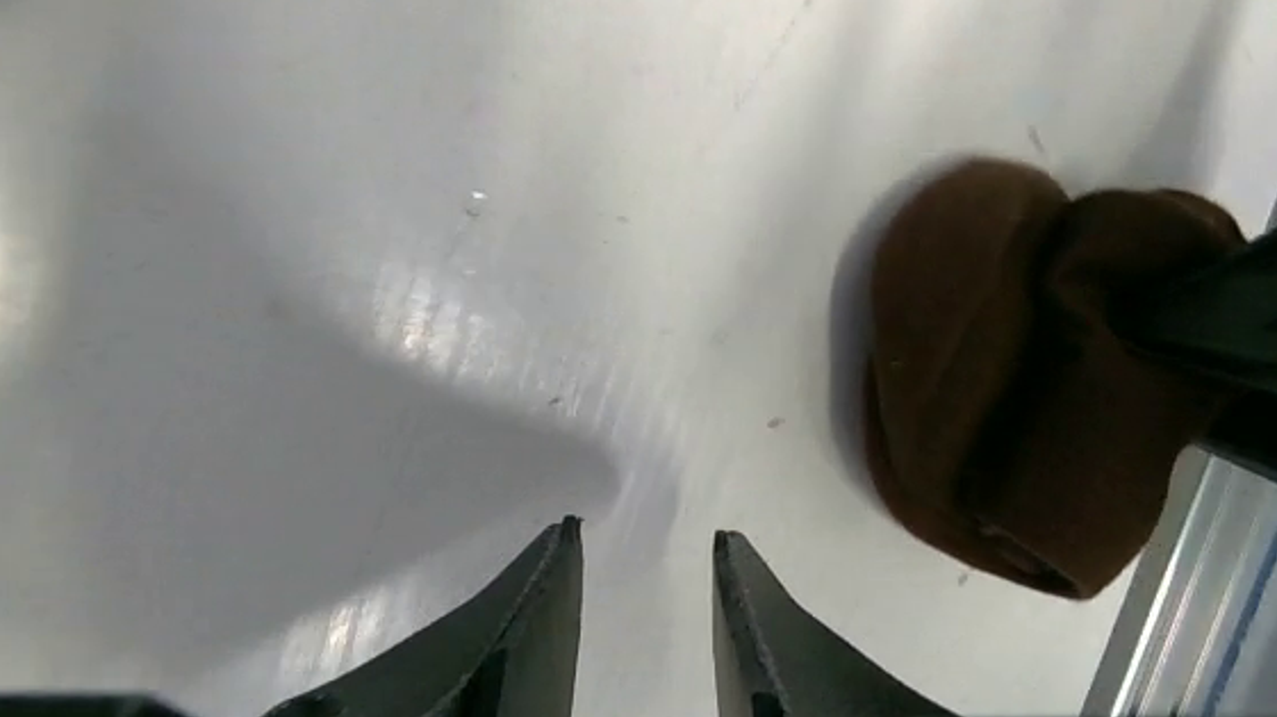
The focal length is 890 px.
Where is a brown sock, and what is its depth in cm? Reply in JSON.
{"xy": [1027, 440], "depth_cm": 20.1}
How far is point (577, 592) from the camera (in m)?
0.14
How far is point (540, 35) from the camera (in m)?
0.14
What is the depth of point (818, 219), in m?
0.18
